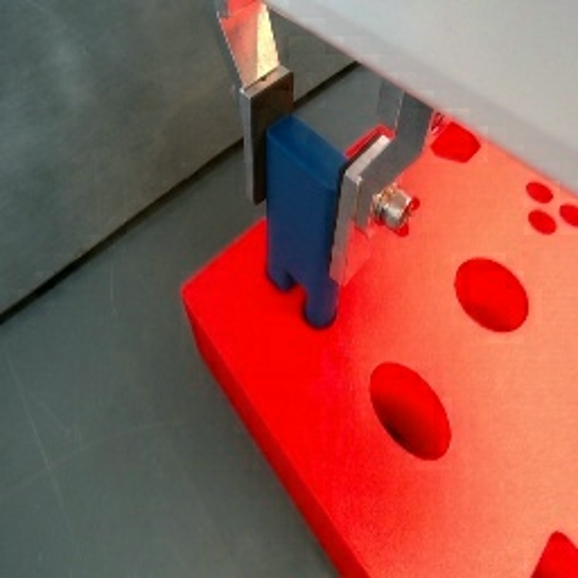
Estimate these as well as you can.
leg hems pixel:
can't see any leg hems
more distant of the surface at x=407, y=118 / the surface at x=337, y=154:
the surface at x=337, y=154
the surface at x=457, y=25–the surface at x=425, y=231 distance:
0.148m
